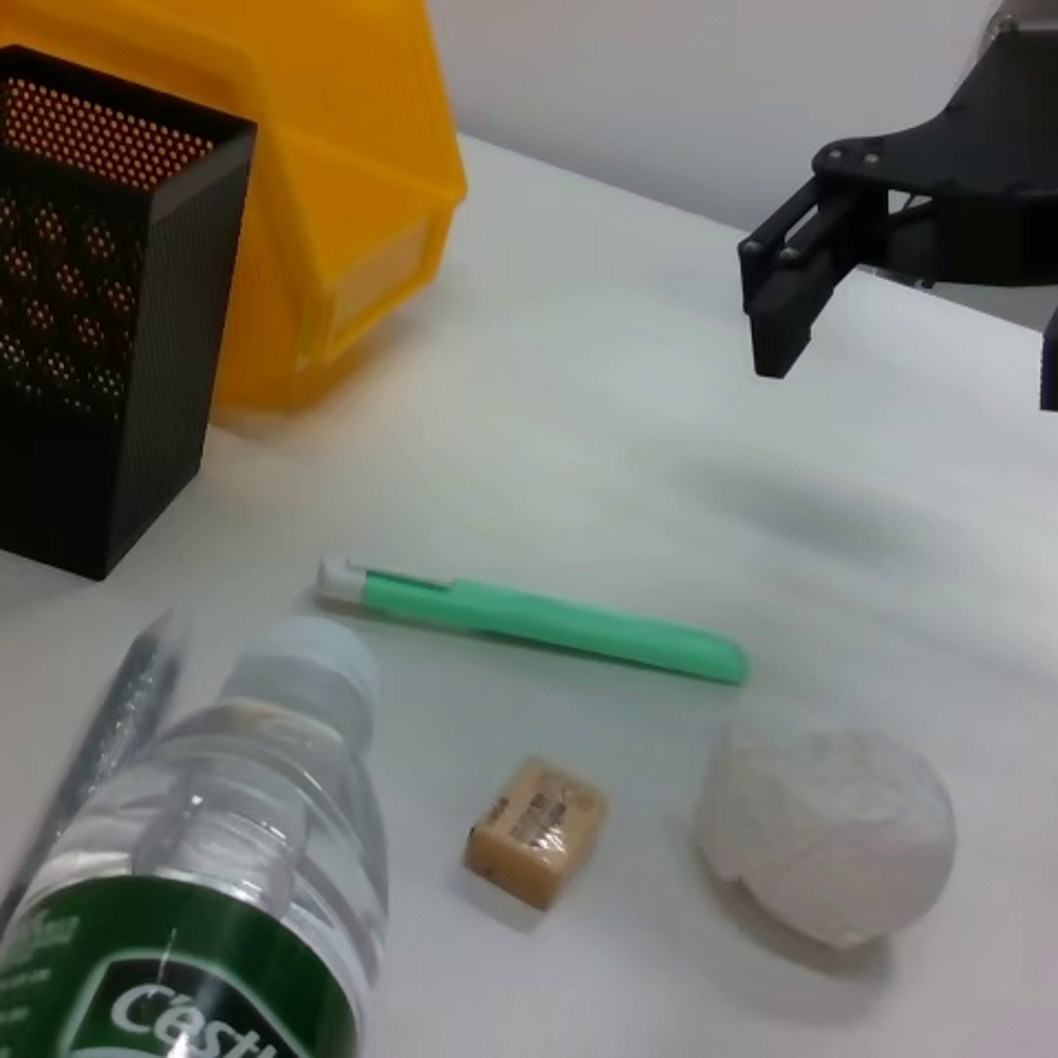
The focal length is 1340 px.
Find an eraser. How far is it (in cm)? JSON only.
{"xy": [527, 847], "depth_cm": 29.5}
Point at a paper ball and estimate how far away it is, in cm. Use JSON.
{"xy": [821, 814], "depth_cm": 28.9}
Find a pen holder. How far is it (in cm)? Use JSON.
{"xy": [51, 203], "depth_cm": 30.7}
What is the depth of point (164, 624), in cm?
34.7
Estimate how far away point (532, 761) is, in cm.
32.0
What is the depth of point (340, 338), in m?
0.450
